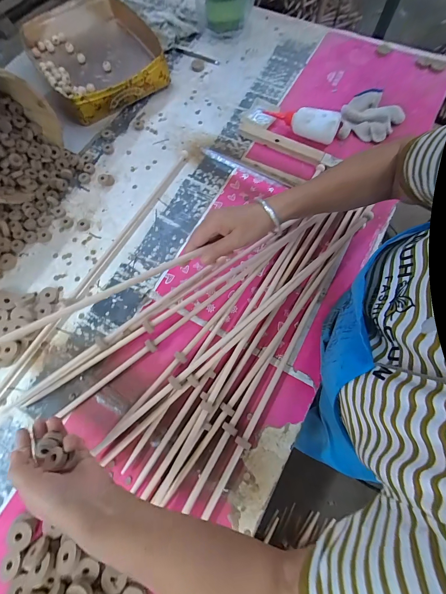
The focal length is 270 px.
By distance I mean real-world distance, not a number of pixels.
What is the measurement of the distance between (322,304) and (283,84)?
58.7cm

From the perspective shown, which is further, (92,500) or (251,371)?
(251,371)

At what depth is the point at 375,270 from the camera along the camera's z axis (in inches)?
12.55

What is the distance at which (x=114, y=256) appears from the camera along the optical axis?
55.9 centimetres

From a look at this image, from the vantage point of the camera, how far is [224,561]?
25.3cm

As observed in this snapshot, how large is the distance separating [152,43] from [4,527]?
108.5 cm

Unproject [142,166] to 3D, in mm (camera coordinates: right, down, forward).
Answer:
(-189, -306, 628)

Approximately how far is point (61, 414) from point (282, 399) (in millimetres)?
379

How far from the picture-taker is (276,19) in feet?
2.464

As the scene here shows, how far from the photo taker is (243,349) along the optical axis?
478 mm

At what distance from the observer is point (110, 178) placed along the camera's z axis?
616mm

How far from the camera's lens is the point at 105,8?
75.1 cm

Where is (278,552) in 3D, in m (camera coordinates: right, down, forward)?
(0.057, 0.263, 0.275)

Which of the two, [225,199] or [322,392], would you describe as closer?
[322,392]

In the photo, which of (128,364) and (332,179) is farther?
(128,364)

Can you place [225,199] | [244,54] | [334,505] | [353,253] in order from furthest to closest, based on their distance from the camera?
[334,505] → [244,54] → [225,199] → [353,253]

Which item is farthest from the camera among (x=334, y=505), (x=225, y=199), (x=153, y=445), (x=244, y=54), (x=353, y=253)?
(x=334, y=505)

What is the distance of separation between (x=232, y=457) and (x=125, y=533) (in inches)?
7.43

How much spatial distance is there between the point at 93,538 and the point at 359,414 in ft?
0.961

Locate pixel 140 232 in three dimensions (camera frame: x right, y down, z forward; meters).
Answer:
(-0.179, -0.138, 0.577)

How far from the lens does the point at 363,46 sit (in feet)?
2.320

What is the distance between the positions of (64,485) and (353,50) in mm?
1086

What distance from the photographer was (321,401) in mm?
457
